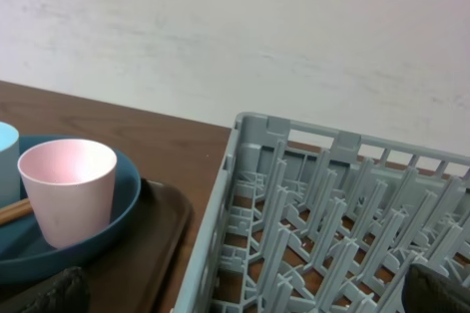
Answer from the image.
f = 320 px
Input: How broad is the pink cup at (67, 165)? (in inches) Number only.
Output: 2.7
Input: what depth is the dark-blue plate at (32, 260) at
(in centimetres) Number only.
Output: 22.8
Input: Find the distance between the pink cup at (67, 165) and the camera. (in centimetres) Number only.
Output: 30.3
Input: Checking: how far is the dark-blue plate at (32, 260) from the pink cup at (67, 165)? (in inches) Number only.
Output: 4.0
